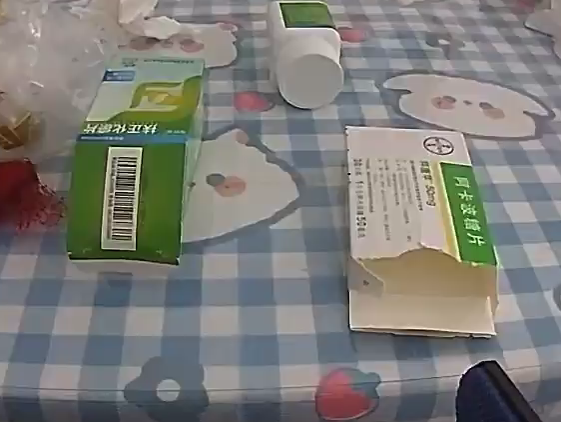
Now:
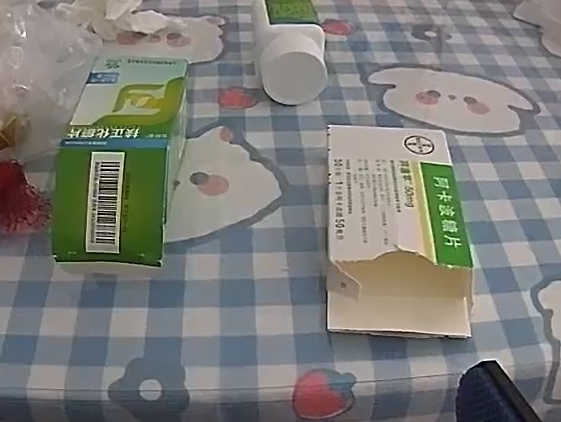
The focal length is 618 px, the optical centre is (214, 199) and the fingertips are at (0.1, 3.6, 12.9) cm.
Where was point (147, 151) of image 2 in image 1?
[165, 147]
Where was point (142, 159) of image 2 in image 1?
[160, 155]
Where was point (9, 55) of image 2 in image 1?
[23, 53]
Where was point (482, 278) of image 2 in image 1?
[505, 278]
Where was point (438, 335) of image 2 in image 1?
[464, 334]
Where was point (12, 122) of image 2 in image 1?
[26, 120]
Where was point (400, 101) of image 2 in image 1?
[416, 106]
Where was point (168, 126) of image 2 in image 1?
[186, 123]
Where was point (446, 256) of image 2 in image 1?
[470, 254]
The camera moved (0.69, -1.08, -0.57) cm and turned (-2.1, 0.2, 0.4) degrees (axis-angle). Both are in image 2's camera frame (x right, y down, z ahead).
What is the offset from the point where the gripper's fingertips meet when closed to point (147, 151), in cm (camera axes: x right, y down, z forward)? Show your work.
In image 1: (165, 147)
Lens distortion: small
Without the rotation = (165, 147) rotated by (2.1, -0.2, -0.4) degrees = (162, 124)
Shift in y = 124 - 151 = -27 px
Pixels from centre = 124 - 199 = -75 px
Depth = (focal length * move down - pixels from centre * move ahead) / shift = (618 * (-1.08) - (-75) * (-0.57)) / (-27) = (-667.44 - 42.75) / (-27) = -710.19 / (-27) = 26.3 cm
Right of the camera = (x - centre x) * depth / focal length = (147 - 214) * 26.3 / 618 = -2.9 cm
Down from the camera = (y - centre y) * depth / focal length = (151 - 199) * 26.3 / 618 = -2.0 cm
From the fingertips = (right, down, depth) - fingertips = (-2.9, -2.0, 26.3) - (0.1, 3.6, 12.9) = (-3.0, -5.6, 13.4) cm
Between the fingers? no
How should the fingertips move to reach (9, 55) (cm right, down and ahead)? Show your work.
In image 1: (23, 53)
Lens distortion: large, but it has little effect on this depth
Without the rotation = (23, 53) rotated by (2.1, -0.2, -0.4) degrees = (18, 30)
Shift in y = 30 - 55 = -25 px
Pixels from centre = 30 - 199 = -169 px
Depth = (focal length * move down - pixels from centre * move ahead) / shift = (618 * (-1.08) - (-169) * (-0.57)) / (-25) = (-667.44 - 96.33) / (-25) = -763.77 / (-25) = 30.6 cm
Right of the camera ~ -10.8 cm
Down from the camera ~ -7.5 cm
From the fingertips = (right, down, depth) - fingertips = (-10.8, -7.5, 30.6) - (0.1, 3.6, 12.9) = (-10.9, -11.1, 17.7) cm
Between the fingers? no
